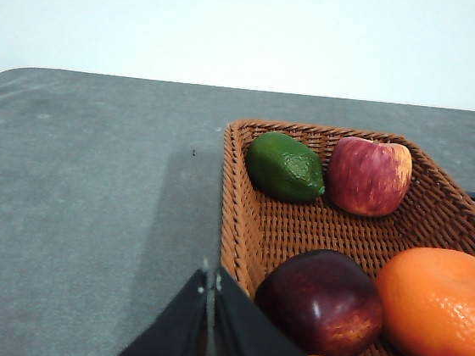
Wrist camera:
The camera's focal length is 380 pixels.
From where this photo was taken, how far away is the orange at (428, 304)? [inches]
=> 8.1 inches
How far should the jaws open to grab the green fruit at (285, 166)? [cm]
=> 5.9 centimetres
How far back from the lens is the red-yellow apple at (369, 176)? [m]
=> 0.328 metres
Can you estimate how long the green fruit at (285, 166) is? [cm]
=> 8.3 centimetres
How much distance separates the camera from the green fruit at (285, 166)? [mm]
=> 350 millimetres
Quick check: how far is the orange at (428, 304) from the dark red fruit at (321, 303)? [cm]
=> 6.1 centimetres
